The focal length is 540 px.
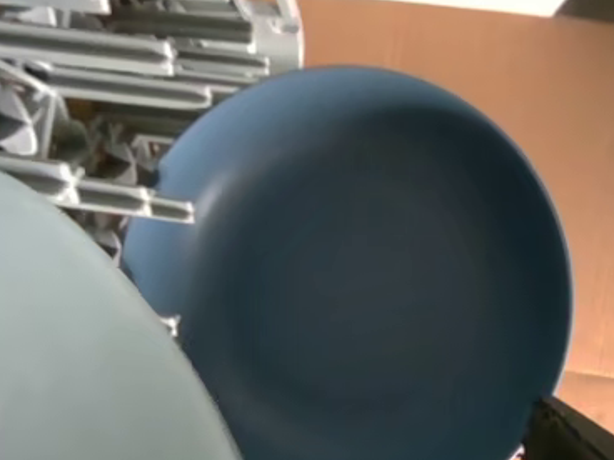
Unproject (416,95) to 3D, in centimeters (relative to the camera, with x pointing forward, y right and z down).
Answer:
(23.5, 4.7, -5.8)

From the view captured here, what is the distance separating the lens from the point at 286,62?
0.46m

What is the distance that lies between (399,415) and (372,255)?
77mm

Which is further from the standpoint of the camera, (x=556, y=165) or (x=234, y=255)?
(x=556, y=165)

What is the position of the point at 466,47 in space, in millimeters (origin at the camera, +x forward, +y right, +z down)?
(632, 186, -213)

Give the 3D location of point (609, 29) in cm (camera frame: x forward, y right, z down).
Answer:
(61.0, 34.5, -22.9)

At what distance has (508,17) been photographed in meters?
0.63

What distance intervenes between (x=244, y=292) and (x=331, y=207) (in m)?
0.06

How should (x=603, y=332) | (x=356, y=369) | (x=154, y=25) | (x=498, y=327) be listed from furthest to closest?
1. (x=603, y=332)
2. (x=154, y=25)
3. (x=356, y=369)
4. (x=498, y=327)

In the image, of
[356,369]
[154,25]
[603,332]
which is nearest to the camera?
[356,369]

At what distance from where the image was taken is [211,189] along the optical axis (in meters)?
0.26

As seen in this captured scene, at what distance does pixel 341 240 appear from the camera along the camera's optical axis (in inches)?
10.68

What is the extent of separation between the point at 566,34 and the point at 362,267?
50.4 centimetres

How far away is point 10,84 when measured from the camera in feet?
0.75

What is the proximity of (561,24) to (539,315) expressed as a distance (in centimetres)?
52.2

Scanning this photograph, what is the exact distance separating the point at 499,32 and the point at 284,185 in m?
0.47

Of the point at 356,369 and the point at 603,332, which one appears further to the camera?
the point at 603,332

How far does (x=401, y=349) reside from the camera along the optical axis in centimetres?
25.8

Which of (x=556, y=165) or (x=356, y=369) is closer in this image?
(x=356, y=369)

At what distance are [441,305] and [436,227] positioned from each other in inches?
1.46

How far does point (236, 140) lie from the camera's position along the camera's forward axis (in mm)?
259

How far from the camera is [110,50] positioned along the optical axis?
20.1 centimetres

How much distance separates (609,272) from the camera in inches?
23.67
